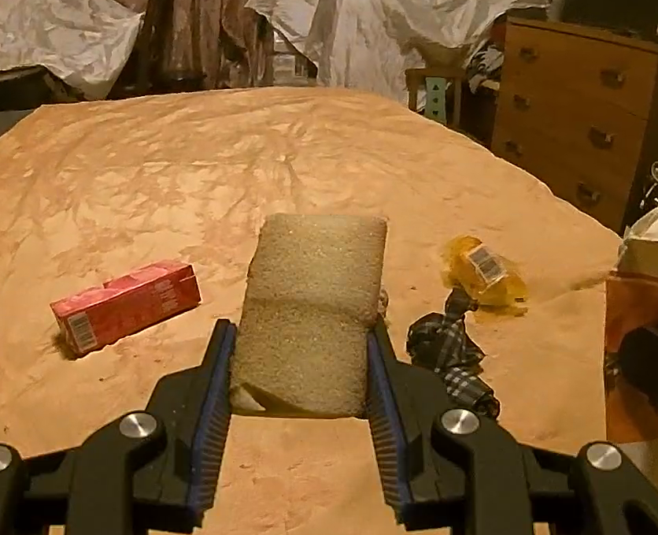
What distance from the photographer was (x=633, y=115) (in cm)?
113.5

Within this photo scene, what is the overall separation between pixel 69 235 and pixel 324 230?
55.6cm

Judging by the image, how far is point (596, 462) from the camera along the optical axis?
66 millimetres

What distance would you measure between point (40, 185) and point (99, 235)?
0.835 ft

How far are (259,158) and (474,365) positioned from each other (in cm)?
60.5

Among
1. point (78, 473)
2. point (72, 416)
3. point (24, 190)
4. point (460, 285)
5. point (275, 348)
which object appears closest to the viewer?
point (78, 473)

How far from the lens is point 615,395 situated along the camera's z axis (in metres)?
0.128

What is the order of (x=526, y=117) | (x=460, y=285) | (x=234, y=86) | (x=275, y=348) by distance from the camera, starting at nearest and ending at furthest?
(x=275, y=348)
(x=460, y=285)
(x=526, y=117)
(x=234, y=86)

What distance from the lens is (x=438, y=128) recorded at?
108.5 centimetres

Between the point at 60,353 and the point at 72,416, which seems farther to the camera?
the point at 60,353

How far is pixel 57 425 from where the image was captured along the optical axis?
0.301 metres

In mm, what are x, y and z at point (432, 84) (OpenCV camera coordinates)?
(479, -816, 2035)

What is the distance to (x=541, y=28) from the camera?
147.3 cm

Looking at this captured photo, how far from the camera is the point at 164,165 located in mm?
811

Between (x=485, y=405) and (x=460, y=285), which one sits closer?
(x=485, y=405)

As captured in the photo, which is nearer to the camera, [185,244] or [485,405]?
[485,405]

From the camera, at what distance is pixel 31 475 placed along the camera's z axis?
0.215 ft

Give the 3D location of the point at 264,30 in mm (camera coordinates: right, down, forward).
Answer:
(-324, -1203, 2227)

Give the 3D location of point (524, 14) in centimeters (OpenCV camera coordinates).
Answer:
(84.2, -103.1, 169.7)

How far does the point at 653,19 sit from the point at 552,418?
153.9 centimetres

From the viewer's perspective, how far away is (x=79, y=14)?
5.946 feet

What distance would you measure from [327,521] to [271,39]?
232.2cm

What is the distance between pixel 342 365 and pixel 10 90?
1828 millimetres
